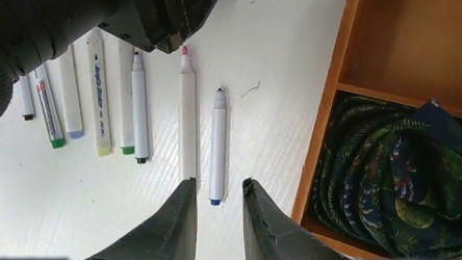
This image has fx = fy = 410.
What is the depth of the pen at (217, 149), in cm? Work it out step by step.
Actual size ≈ 8.5 cm
Endpoints: (216, 205), (220, 89)
Size in pixels = √((220 - 216)² + (205 - 89)²) = 116 px
Depth = focal length × actual size / size in pixels = 410 × 8.5 / 116 = 30.0 cm
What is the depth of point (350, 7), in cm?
20.4
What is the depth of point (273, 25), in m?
0.268
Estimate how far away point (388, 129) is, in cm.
20.1
